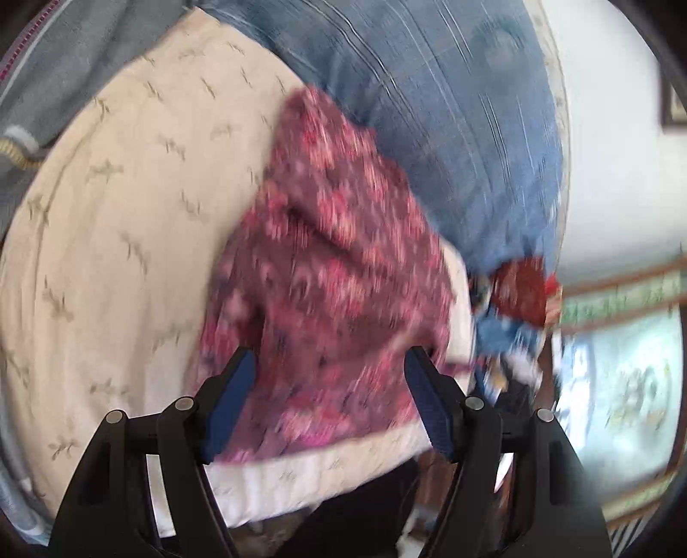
I'm checking: the surface at <248, 128> further than 30 centimeters from the camera?
Answer:
no
Give the depth of the surface at <129, 410> relative to the camera. A rough figure will do.
Answer:
10 centimeters
Of the pink patterned garment seen at <326, 274> and the blue plaid pillow seen at <451, 112>, is the latter farther from the camera?
Answer:
yes
Would you say the cream bedspread seen at <120, 206> sits under 5 centimeters away from the camera?
Answer:
no
Guess how far the surface at <428, 78> is from the lens. A rough figure will do.
Answer:
29 centimeters
